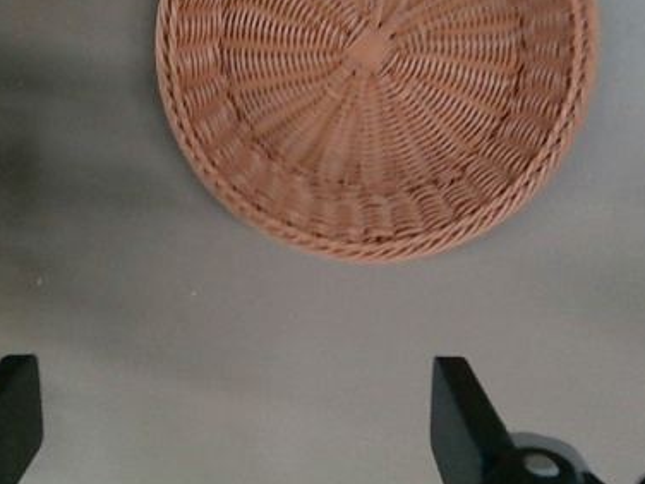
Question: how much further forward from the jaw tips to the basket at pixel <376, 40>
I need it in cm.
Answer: About 33.9 centimeters

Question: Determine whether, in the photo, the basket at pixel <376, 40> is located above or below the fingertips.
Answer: Above

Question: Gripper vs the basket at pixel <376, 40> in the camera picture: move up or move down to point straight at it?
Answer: Up

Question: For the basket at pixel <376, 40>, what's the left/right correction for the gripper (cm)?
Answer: Right 7.6 centimeters

